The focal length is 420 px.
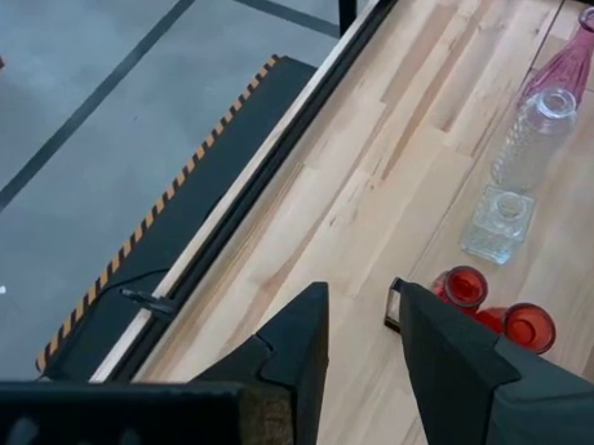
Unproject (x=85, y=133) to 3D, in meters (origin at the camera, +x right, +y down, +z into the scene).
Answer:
(-0.883, -0.374, 1.834)

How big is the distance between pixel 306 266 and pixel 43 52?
7.048ft

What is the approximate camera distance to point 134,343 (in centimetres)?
51.3

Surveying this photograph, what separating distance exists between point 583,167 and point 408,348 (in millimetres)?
519

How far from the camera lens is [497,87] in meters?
0.60

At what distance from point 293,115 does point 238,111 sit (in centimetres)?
119.6

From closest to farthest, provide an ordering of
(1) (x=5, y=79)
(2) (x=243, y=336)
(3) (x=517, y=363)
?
(3) (x=517, y=363), (2) (x=243, y=336), (1) (x=5, y=79)

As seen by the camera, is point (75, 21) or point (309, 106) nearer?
point (309, 106)

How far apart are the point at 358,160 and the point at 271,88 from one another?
4.263 ft

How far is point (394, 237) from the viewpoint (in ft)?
1.75

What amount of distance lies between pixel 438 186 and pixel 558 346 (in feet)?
0.79

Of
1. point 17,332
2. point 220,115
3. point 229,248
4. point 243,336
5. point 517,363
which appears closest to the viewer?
point 517,363

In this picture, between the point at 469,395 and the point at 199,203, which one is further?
the point at 199,203

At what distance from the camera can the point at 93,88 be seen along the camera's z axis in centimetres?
193.6

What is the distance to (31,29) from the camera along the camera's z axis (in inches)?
85.38

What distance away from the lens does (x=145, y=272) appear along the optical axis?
4.969 feet

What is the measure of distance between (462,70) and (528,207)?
314mm

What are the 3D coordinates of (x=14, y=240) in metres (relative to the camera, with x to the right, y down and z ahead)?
(-1.065, 0.069, 1.665)

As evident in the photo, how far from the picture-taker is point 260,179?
0.59 metres

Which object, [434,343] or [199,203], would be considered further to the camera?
[199,203]

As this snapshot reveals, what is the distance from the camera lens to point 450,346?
7.0cm

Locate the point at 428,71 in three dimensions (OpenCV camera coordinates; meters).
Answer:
(0.203, -0.233, 0.632)

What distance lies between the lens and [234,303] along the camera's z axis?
53.0cm
